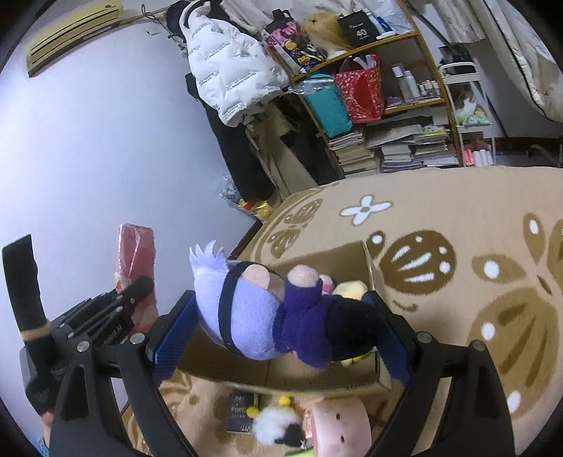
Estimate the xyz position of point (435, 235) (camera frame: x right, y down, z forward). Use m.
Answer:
(0.242, 0.003, 0.277)

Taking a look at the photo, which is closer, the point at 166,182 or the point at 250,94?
the point at 250,94

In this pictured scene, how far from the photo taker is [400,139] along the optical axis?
0.891 metres

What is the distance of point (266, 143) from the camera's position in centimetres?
108.9

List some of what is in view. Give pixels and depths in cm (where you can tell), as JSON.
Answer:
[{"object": "carpet", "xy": [457, 197], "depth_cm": 29.6}, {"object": "small white-and-black plush", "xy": [277, 427]}, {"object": "dark packet", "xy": [241, 411], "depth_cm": 22.1}, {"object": "open cardboard box", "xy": [365, 252], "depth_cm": 20.0}, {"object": "pink round plush", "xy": [341, 422]}]

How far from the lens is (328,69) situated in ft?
2.634

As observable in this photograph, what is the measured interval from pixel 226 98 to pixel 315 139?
1.982ft

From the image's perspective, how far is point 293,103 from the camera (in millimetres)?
1112

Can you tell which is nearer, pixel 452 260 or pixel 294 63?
pixel 452 260

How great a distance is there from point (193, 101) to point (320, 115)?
0.822m

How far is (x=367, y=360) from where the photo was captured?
8.46 inches

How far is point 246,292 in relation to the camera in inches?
3.71

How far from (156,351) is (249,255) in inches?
19.84

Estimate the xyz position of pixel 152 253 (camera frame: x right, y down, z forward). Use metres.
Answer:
(-0.137, 0.021, 0.202)

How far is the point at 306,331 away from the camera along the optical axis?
3.07 inches

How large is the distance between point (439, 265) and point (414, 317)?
8.5 centimetres

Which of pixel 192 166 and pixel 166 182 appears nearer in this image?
pixel 166 182

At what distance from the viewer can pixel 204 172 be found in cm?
122.0
